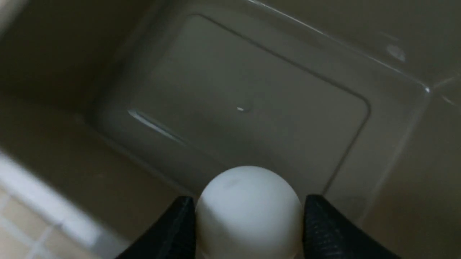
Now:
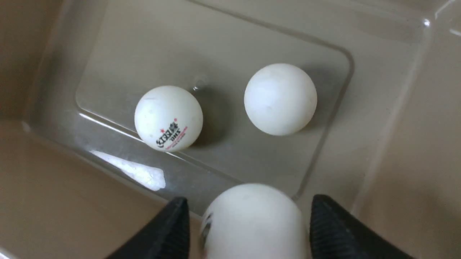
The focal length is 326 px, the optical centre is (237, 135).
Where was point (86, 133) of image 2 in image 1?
[136, 132]
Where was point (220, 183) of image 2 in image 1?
hidden
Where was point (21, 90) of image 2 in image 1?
[81, 84]
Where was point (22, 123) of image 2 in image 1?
[75, 114]
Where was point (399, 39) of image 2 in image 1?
[406, 99]
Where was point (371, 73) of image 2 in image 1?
[383, 120]
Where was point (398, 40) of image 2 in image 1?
[405, 99]
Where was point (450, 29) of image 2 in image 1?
[444, 98]
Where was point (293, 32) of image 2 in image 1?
[326, 79]
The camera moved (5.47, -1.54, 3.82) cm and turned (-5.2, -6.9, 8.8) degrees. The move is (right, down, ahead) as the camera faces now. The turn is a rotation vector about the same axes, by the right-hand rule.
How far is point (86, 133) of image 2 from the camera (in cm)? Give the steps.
Same point in image 1: (136, 132)
Lens distortion: small
With the camera's turn undone = (136, 132) rotated by (5.2, 6.9, -8.8) degrees = (176, 115)
Parallax in x = 176 − 86 = 90 px
Pixels from centre = 176 − 237 = -61 px
Depth = (focal length × move right − pixels from centre × move ahead) ÷ parallax = (326 × 5.47 − (-61) × 3.82) ÷ 90 = (1783.22 − (-233.02)) ÷ 90 = 2016.24 ÷ 90 = 22.4 cm
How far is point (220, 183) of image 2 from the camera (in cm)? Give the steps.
Same point in image 1: hidden, so can't triangulate
Estimated depth ≈ 20.4 cm
